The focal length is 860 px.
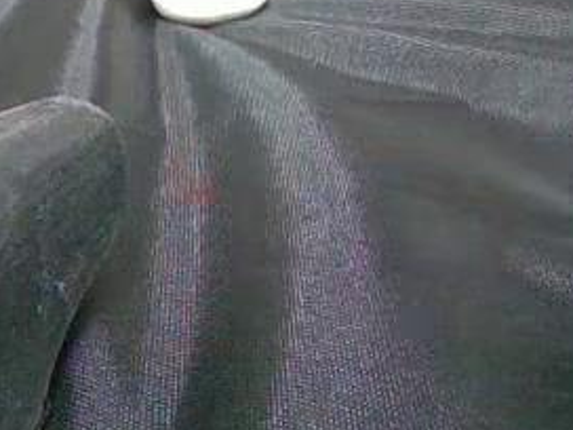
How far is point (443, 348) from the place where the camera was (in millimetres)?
101

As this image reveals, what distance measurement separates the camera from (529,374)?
98 millimetres

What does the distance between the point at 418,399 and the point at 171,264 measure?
0.122 ft

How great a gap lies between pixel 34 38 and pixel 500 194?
9.3 cm

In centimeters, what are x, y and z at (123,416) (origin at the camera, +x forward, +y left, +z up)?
(9.6, 1.7, -2.1)

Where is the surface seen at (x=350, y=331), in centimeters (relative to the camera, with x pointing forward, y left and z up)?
(10.5, -0.8, -1.4)

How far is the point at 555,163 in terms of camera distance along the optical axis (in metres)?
0.129

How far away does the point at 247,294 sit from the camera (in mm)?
110

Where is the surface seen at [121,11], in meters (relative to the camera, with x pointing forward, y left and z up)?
(0.172, 0.034, 0.041)

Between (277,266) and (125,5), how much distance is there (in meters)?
0.085

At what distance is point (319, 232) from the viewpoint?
0.118 m

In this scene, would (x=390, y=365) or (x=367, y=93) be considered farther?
(x=367, y=93)

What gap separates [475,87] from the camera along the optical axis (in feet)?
0.484

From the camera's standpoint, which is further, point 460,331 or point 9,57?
point 9,57

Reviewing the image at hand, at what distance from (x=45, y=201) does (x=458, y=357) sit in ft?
0.164

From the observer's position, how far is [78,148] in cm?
8.8

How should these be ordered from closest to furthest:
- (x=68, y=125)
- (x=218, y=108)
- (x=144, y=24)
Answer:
(x=68, y=125) < (x=218, y=108) < (x=144, y=24)

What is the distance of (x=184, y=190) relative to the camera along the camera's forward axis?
0.127m

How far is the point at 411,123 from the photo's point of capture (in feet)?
0.460

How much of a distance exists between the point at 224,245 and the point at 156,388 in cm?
2.5

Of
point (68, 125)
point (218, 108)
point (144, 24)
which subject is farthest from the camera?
point (144, 24)

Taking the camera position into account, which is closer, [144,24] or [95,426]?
[95,426]
